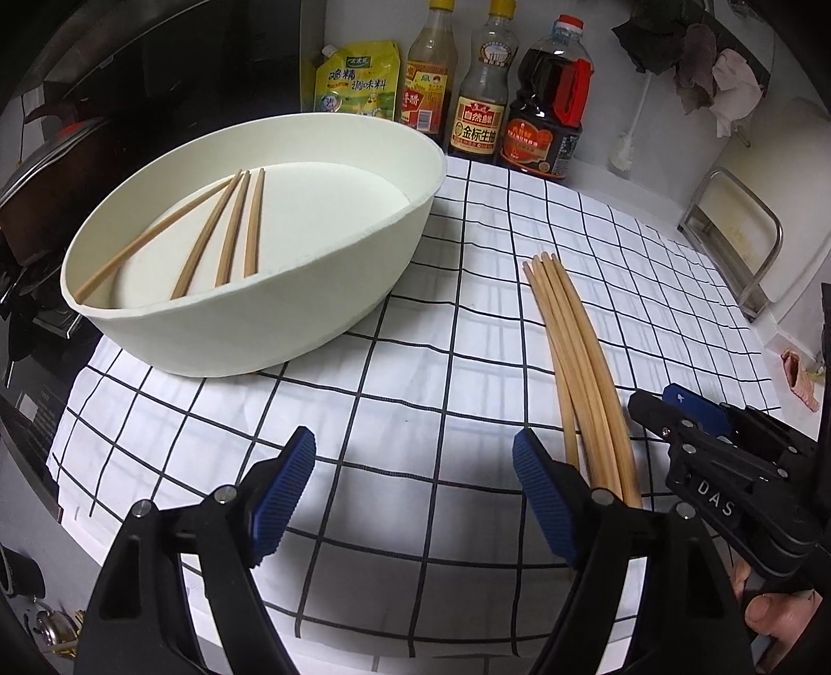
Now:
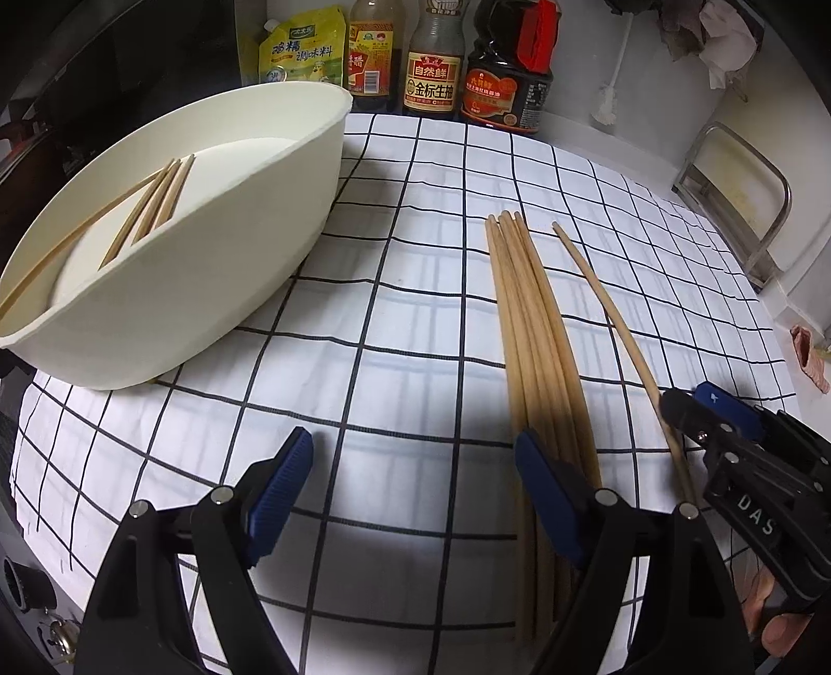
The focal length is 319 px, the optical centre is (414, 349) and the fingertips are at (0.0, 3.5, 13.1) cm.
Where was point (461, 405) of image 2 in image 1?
[527, 400]
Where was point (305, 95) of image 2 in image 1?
[384, 135]
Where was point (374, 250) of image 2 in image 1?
[449, 278]
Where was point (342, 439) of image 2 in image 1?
[444, 422]
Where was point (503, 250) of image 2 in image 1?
[546, 285]
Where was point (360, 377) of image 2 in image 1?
[453, 376]
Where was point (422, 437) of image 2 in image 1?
[501, 421]
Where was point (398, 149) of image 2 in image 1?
[452, 189]
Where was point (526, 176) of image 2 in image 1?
[558, 221]
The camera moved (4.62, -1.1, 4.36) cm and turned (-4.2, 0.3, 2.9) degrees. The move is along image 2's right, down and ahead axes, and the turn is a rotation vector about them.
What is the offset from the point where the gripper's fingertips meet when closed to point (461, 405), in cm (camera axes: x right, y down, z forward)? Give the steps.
Same point in image 1: (527, 400)
Lens distortion: too large to triangulate
Depth by eye ≈ 13.6 cm
Right of the camera = (x - centre x) * depth / focal length = (461 - 414) * 13.6 / 319 = 2.0 cm
Down from the camera = (y - centre y) * depth / focal length = (405 - 349) * 13.6 / 319 = 2.4 cm
From the fingertips = (right, down, depth) - fingertips = (2.0, 2.4, 13.6) - (0.0, 3.5, 13.1) = (2.0, -1.1, 0.5) cm
Between the fingers? maybe
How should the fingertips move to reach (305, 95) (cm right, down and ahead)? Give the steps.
Same point in image 1: (384, 135)
Lens distortion: too large to triangulate
Depth by eye ≈ 18.2 cm
Right of the camera ≈ -8.7 cm
Down from the camera ≈ -20.1 cm
From the fingertips = (right, down, depth) - fingertips = (-8.7, -20.1, 18.2) - (0.0, 3.5, 13.1) = (-8.7, -23.6, 5.1) cm
Between the fingers? no
